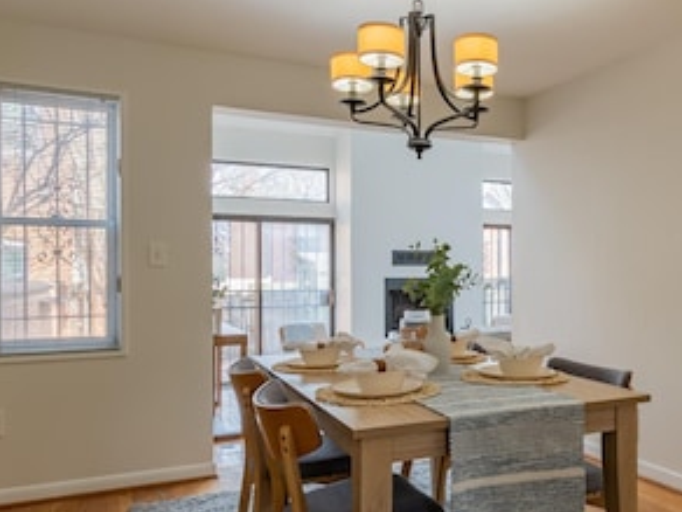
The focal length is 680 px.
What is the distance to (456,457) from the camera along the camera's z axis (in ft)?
5.78

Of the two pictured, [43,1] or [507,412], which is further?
[43,1]

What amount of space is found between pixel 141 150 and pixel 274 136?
4.11 metres

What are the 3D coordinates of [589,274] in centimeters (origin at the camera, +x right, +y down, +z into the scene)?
(156, 12, 402)

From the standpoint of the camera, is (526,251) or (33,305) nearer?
(33,305)

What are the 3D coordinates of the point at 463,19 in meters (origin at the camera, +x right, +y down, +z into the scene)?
(0.61, -1.15, 3.27)

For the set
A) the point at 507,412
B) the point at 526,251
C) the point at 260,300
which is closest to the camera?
the point at 507,412

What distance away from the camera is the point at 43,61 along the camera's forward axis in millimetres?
3840

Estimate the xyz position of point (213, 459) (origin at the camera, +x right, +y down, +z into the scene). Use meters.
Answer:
(-0.69, 1.18, 4.21)

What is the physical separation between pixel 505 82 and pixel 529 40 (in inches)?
32.8

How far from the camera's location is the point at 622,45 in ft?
11.4

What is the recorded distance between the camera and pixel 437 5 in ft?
10.3

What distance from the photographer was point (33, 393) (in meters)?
3.82

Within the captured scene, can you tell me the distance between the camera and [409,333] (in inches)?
112

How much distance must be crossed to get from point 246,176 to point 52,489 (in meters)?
4.61

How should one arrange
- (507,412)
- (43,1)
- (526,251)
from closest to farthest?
(507,412)
(43,1)
(526,251)

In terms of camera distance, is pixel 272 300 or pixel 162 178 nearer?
pixel 162 178

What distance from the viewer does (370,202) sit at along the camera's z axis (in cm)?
782

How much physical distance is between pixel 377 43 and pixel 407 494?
1.44 metres

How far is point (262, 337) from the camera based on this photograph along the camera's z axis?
320 inches

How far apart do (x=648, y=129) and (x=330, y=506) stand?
8.82 ft

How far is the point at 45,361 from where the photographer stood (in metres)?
3.83

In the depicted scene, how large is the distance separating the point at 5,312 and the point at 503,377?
2.72 meters
